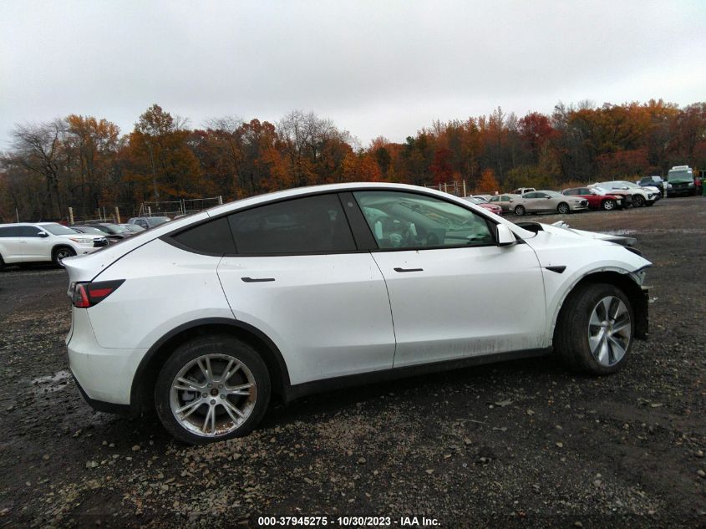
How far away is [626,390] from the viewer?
3453mm

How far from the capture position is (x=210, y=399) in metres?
2.96

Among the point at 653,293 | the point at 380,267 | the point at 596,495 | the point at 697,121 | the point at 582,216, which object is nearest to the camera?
the point at 596,495

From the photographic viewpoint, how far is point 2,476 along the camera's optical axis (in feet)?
9.21

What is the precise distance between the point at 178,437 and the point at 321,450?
0.91 m

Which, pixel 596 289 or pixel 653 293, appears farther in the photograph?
pixel 653 293

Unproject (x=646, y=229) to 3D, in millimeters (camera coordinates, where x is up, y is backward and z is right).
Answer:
(1136, -14891, 9494)

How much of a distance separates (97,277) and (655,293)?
6703 millimetres

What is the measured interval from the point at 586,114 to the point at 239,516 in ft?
255

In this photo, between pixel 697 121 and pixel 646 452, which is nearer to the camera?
pixel 646 452

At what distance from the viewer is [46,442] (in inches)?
127

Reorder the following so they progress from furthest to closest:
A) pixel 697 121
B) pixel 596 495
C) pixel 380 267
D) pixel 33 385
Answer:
pixel 697 121 > pixel 33 385 > pixel 380 267 > pixel 596 495

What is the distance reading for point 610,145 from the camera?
64.8 metres

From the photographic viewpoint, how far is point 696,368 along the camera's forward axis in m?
3.76

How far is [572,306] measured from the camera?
361 centimetres

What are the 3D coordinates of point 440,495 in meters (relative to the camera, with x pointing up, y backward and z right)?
(-1.21, -2.41, 0.46)

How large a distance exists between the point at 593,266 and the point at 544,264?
439mm

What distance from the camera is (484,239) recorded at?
138 inches

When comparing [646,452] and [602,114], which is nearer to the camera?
[646,452]

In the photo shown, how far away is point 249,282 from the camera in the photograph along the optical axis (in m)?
2.95

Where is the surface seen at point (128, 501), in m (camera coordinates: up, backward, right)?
(-1.28, -2.50, -1.22)

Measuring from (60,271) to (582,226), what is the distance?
61.8 ft

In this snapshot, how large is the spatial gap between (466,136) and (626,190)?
48.2 meters
